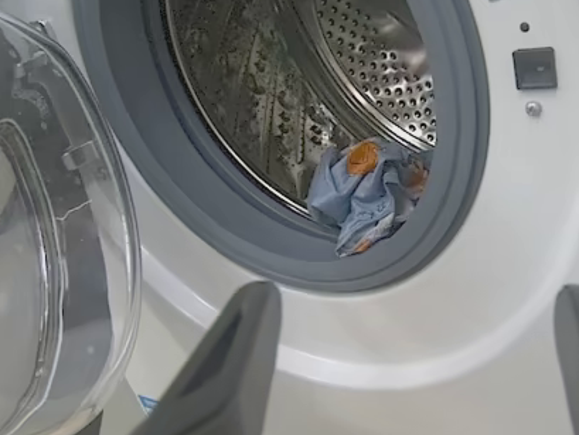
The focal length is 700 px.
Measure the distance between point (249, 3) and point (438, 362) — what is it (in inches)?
20.17

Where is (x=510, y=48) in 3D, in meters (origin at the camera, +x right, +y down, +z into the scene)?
(0.117, -0.091, 0.362)

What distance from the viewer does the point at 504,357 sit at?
44.1cm

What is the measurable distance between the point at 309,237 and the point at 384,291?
0.105 meters

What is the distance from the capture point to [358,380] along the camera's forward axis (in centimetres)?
55.1

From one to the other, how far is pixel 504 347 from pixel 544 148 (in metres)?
0.140

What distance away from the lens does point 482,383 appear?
1.529ft

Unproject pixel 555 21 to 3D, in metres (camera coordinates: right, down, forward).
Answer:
(0.133, -0.100, 0.340)

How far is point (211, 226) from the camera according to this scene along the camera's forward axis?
59.3 centimetres

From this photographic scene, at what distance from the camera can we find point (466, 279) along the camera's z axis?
456 mm

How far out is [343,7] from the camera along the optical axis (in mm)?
854

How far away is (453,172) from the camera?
415mm

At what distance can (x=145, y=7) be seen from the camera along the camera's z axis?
23.03 inches

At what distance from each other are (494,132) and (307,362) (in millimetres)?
281

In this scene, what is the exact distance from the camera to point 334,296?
1.791 feet

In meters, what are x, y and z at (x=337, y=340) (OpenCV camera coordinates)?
(0.038, 0.100, 0.563)

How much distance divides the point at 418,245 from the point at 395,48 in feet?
1.422

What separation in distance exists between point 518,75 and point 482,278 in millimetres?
143
